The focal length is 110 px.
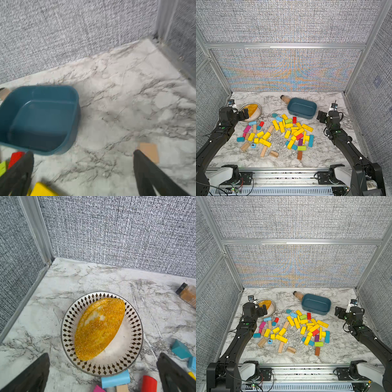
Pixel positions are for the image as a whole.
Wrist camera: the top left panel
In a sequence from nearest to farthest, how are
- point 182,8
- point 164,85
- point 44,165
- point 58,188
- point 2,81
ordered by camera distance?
point 58,188 → point 44,165 → point 164,85 → point 182,8 → point 2,81

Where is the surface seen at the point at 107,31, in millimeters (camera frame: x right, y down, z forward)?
(32, -235, 419)

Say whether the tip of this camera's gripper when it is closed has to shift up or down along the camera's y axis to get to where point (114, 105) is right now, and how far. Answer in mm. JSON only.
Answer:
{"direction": "up", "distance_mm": 30}

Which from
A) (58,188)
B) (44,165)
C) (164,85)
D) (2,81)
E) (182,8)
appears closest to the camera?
(58,188)

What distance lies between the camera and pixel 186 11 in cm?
36.2

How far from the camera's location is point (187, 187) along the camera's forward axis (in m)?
0.212

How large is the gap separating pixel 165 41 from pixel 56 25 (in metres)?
0.395

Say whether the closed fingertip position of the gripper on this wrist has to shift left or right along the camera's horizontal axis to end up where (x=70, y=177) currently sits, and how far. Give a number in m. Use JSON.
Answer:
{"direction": "left", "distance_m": 0.050}

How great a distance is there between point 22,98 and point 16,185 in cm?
34.2

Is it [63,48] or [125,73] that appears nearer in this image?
[125,73]

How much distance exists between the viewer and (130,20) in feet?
1.352

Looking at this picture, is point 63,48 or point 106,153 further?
point 63,48

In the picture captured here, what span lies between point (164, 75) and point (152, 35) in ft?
0.661

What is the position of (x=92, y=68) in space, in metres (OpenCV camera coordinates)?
(-0.024, -0.101, 0.404)

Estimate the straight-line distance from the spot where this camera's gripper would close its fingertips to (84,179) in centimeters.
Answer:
17.6

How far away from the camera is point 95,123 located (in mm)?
294

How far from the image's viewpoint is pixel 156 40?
43.2 centimetres

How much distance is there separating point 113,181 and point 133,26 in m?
0.463

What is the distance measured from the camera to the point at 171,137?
10.05 inches

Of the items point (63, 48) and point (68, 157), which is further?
point (63, 48)

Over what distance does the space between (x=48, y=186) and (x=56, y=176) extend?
0.078 feet

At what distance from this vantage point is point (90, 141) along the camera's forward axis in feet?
0.891

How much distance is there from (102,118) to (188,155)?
17.7 centimetres

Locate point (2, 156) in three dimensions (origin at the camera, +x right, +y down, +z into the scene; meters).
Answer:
(-0.271, 0.155, 0.281)

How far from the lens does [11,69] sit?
1.428 ft

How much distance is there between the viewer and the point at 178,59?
380 millimetres

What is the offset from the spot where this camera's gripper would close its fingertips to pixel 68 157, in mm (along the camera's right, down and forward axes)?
(-59, 84, 162)
